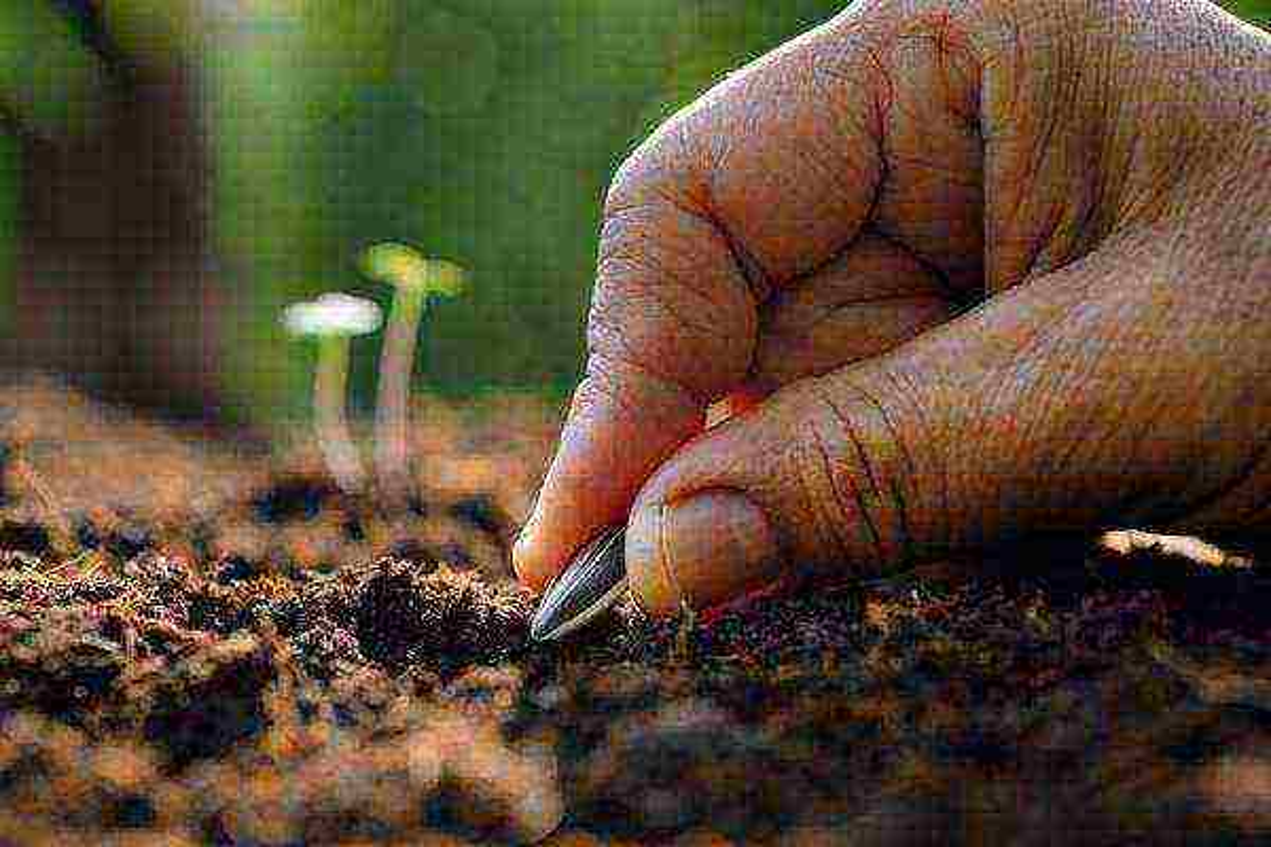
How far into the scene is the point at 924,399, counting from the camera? 0.183m
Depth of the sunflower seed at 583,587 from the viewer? 0.193m
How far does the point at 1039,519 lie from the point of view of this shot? 0.186m
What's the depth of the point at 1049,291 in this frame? 0.183m
